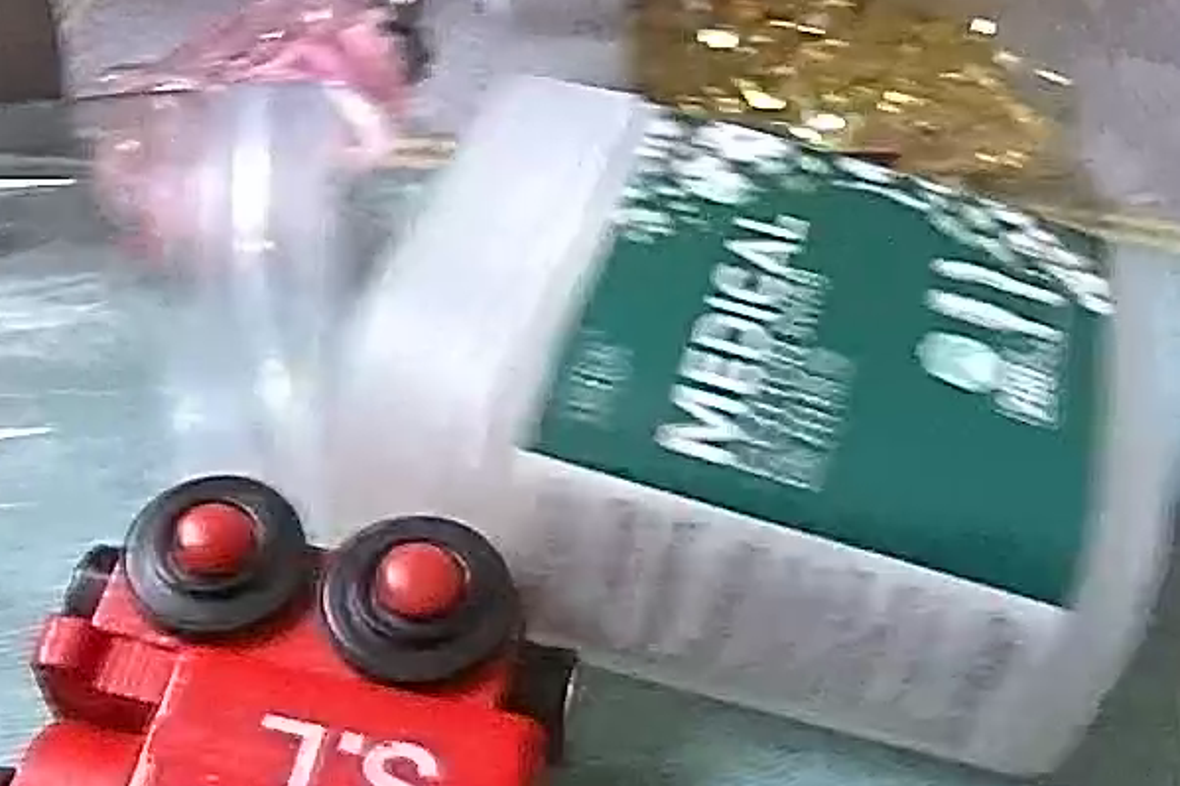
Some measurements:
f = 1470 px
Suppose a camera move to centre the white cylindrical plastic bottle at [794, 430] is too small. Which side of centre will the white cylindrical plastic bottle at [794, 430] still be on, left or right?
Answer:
Right
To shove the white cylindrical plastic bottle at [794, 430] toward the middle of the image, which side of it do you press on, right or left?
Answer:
Right
